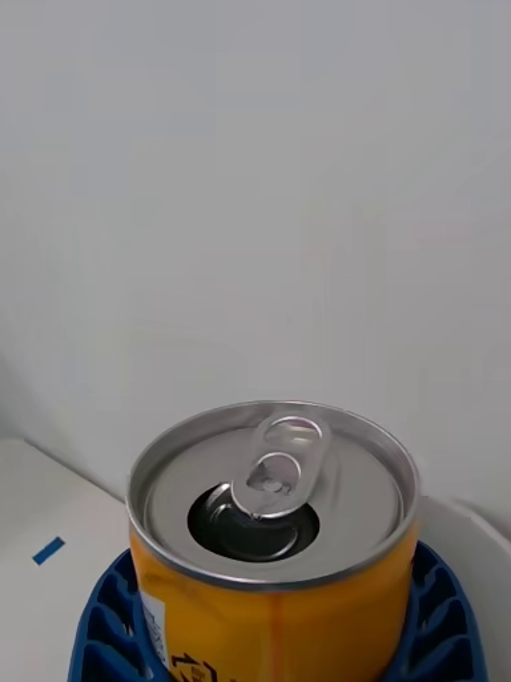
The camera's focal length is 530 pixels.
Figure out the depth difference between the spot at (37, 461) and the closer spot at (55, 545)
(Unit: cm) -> Just about 15.0 cm.
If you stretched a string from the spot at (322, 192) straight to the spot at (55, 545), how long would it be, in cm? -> Close to 55.8 cm.
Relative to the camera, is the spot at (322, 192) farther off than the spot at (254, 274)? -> No
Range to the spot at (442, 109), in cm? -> Roughly 21.1 cm from the viewpoint.
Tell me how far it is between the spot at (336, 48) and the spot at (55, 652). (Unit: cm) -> They're about 56.3 cm apart.
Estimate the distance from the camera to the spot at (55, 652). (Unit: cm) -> 50.2 cm or so.
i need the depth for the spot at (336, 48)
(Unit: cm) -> That's 22.9 cm.
